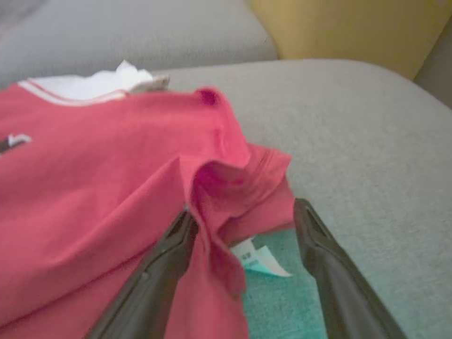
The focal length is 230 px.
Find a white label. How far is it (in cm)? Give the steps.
Pixel: (257, 258)
Opposite edges: (250, 270), (271, 253)
Apparent size = sqrt((271 - 250)^2 + (270 - 253)^2) = 27 px
Physical size: about 1.5 cm
Depth = focal length * physical size / apparent size = 230 * 1.5 / 27 = 12.8 cm
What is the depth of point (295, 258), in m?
0.14
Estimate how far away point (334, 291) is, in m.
0.07
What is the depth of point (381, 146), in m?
0.20
